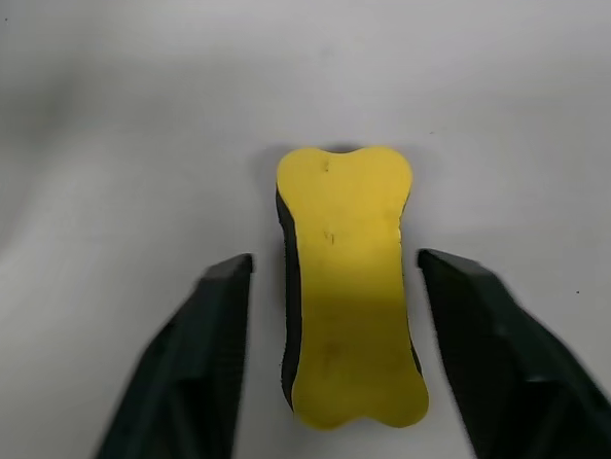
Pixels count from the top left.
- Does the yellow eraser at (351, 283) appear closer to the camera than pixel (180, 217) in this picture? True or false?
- True.
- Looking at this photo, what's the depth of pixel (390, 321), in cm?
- 9.8 cm, roughly.
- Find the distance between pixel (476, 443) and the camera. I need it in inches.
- Maybe 3.1 in.
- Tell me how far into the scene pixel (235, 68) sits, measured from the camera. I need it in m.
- Roughly 0.129 m from the viewpoint.
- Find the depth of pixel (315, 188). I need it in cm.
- Somewhere near 10.5 cm.
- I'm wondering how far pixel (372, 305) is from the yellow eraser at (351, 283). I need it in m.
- Somewhere around 0.007 m.
